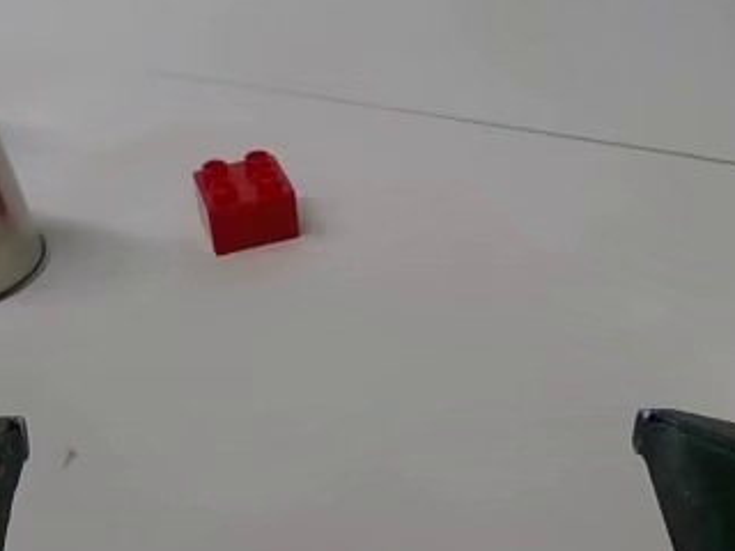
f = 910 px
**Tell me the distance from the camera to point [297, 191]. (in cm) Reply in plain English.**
The picture puts point [297, 191] at a depth of 36.1 centimeters.

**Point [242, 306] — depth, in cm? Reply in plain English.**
Point [242, 306] sits 30.0 centimeters from the camera.

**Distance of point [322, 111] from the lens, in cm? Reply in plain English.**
Seen from the camera, point [322, 111] lies at a depth of 41.8 centimeters.

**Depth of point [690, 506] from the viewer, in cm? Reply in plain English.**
Point [690, 506] appears at a camera distance of 9.5 centimeters.

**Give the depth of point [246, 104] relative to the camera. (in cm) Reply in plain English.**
The distance from the camera to point [246, 104] comes out to 42.8 centimeters.

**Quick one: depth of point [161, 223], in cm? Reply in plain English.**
Point [161, 223] sits 34.7 centimeters from the camera.

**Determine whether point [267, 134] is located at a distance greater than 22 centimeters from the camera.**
yes

